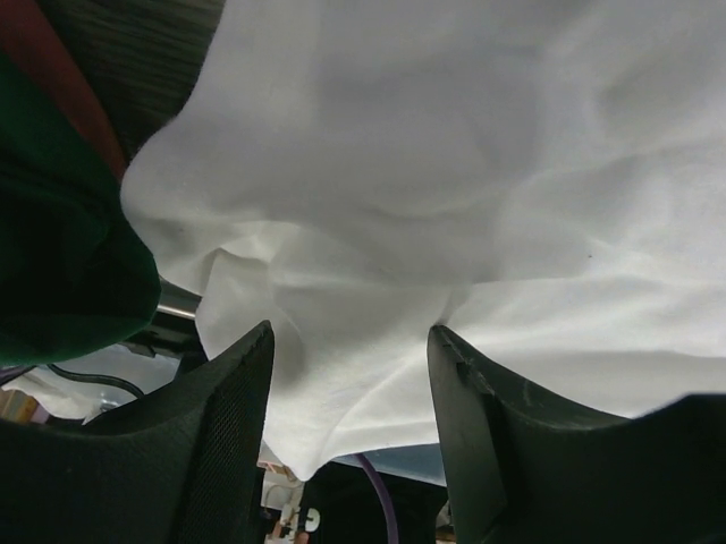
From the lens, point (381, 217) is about 0.105 metres away.
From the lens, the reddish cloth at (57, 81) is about 0.112 metres away.
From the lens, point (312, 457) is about 0.179 metres away.
